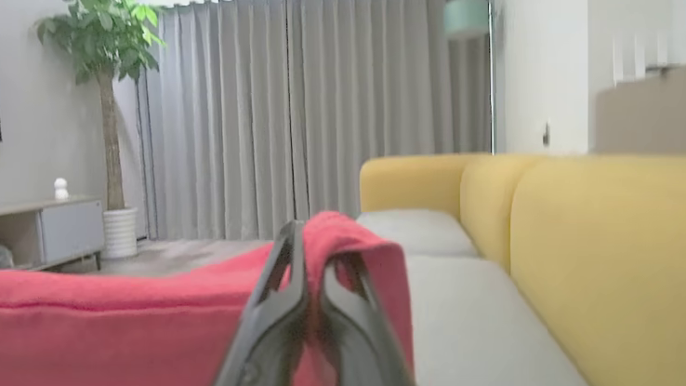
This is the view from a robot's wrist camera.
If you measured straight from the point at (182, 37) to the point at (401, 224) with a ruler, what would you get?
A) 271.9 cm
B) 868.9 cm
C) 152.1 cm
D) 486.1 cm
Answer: A)
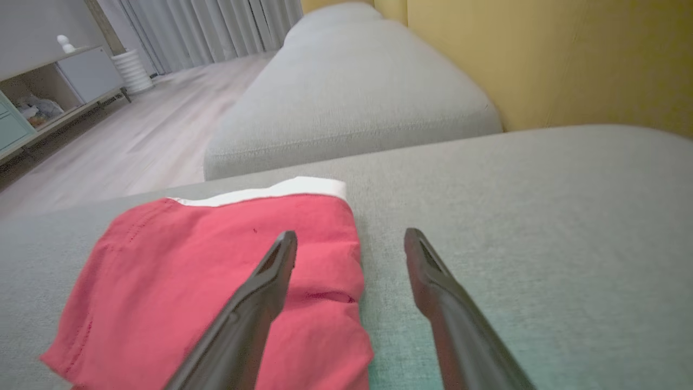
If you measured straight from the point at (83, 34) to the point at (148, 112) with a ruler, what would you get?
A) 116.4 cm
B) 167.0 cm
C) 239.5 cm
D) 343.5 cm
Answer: A)
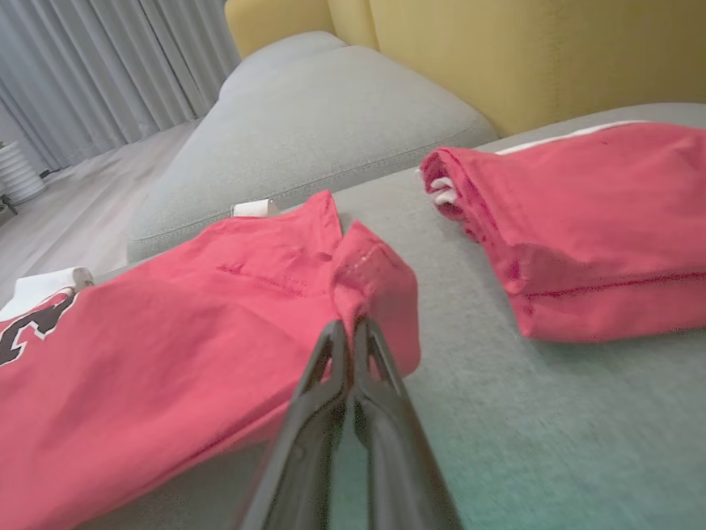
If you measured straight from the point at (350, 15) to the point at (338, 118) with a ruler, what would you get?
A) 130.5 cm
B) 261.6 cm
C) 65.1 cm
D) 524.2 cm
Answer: A)
